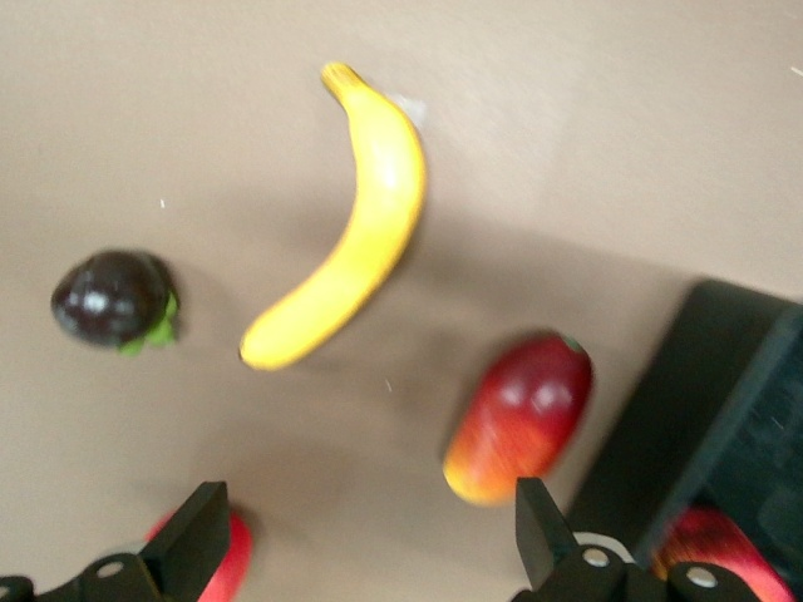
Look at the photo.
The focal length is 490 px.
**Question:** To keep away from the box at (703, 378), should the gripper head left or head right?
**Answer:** Left

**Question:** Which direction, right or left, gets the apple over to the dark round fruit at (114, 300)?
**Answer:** Left

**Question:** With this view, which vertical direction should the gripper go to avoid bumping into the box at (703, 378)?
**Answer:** Down

